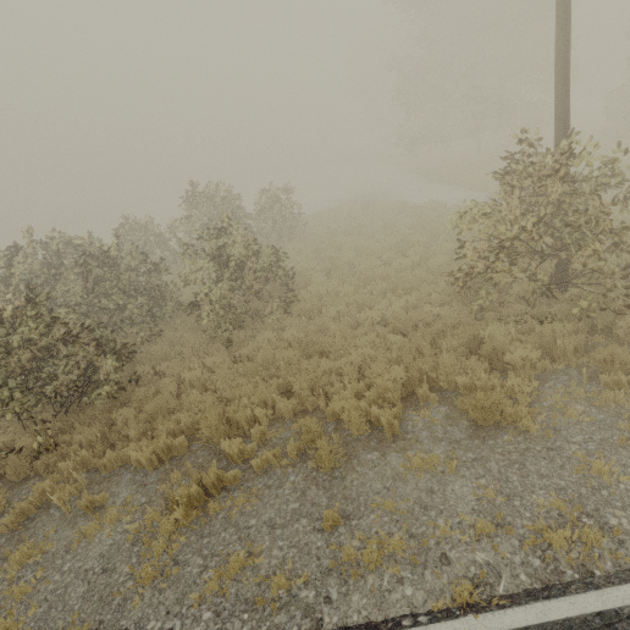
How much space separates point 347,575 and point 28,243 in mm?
12446

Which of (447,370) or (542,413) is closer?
(542,413)

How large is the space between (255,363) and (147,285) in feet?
17.7

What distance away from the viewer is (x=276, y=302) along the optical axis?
1127cm

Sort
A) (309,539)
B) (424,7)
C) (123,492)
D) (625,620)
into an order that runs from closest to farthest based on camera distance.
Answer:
(625,620) < (309,539) < (123,492) < (424,7)

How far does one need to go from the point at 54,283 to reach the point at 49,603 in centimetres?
912

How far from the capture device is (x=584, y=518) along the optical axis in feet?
13.8

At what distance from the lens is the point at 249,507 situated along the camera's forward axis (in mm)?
5555

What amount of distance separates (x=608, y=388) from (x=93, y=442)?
30.6 ft

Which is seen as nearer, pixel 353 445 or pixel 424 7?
pixel 353 445

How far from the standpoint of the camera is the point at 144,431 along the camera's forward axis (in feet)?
26.5

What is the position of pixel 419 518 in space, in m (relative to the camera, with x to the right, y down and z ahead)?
(1.30, 2.50, 4.76)

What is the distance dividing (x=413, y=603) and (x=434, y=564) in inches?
18.3

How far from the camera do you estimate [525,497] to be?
460cm

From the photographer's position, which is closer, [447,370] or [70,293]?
[447,370]

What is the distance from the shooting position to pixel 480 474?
5.06m

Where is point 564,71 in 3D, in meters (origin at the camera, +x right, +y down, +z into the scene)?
(4.68, -4.56, 6.89)

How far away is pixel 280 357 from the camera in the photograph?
871 centimetres

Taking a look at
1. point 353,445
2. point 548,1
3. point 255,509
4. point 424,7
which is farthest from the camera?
point 424,7

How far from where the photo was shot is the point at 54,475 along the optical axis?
7.11 meters

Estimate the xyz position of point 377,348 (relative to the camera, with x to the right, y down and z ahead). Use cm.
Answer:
(141, 74, 857)

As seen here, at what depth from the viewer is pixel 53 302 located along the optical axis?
12.4 meters
